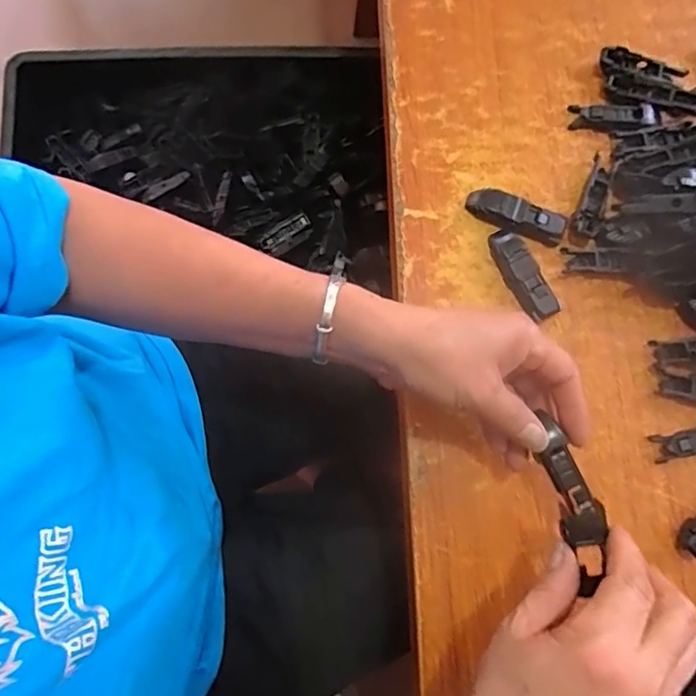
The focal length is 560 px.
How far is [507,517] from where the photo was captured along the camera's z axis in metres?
0.396

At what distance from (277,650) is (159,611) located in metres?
0.212

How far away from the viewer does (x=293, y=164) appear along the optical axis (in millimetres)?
776

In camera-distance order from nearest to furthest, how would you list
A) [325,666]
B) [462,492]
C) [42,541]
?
[42,541], [462,492], [325,666]

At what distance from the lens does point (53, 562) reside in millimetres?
268

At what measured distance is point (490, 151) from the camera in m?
0.451

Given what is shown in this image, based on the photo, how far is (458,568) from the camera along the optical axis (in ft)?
1.282

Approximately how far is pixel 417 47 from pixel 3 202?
341mm

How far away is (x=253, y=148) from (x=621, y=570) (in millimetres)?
673

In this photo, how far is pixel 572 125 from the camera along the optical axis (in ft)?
1.505

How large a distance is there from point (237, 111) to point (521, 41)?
45.1 centimetres

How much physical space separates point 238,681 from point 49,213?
40.8 cm

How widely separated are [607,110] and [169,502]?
0.441 m

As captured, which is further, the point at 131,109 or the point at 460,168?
the point at 131,109

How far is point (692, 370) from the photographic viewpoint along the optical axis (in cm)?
41.7

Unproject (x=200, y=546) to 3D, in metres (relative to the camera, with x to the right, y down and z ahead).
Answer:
(-0.100, 0.133, 0.375)

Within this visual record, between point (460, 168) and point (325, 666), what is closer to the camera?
point (460, 168)

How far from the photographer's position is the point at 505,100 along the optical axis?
0.460m

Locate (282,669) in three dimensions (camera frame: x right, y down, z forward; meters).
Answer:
(-0.058, 0.281, 0.491)

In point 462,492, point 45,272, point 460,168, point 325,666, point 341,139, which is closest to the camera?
point 45,272

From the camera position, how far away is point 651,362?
42.6 cm

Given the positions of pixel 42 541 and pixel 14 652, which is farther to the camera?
pixel 42 541

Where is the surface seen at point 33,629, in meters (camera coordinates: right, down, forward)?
(-0.143, 0.128, 0.250)
